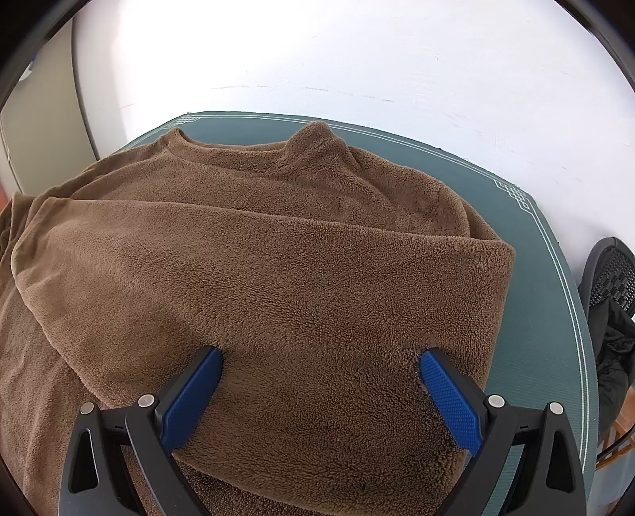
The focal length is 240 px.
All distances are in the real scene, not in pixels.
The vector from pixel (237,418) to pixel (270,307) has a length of 6 cm.
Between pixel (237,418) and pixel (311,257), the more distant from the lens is pixel (311,257).
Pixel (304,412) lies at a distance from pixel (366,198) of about 15 cm.
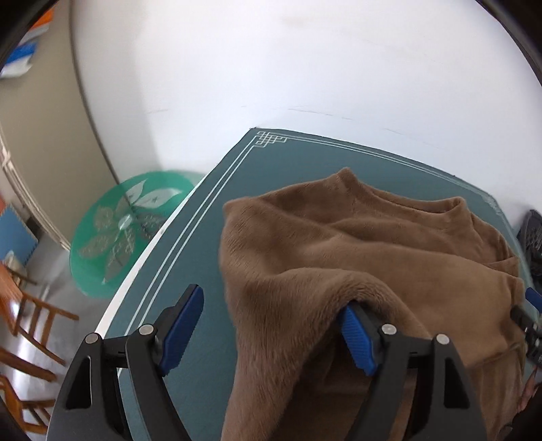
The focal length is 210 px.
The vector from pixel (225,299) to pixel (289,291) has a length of 10 cm.
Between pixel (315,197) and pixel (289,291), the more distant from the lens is pixel (315,197).
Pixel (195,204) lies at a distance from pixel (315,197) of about 17 cm.
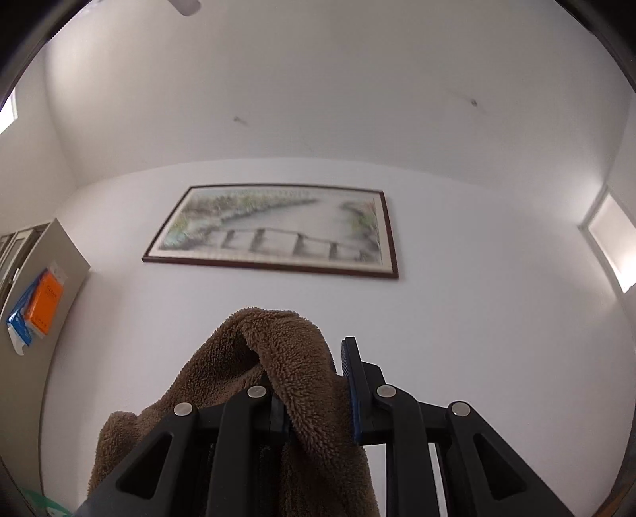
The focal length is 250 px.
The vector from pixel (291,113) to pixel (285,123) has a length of 9 cm.
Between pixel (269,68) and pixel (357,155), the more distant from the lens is pixel (357,155).
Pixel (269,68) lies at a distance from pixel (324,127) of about 58 cm.
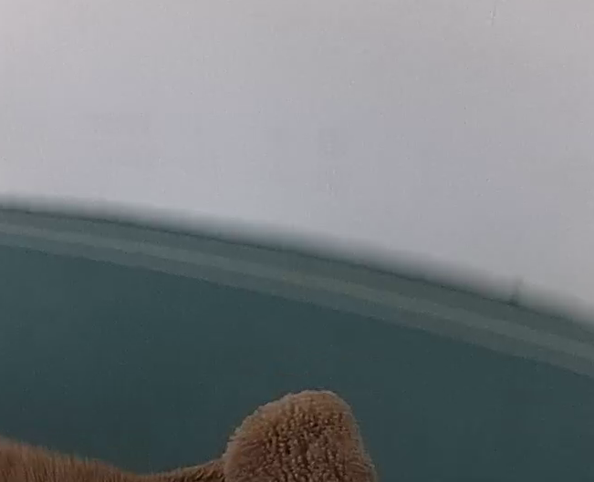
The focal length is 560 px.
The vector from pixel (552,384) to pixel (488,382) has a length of 4 cm.
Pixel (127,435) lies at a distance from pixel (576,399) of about 26 cm.
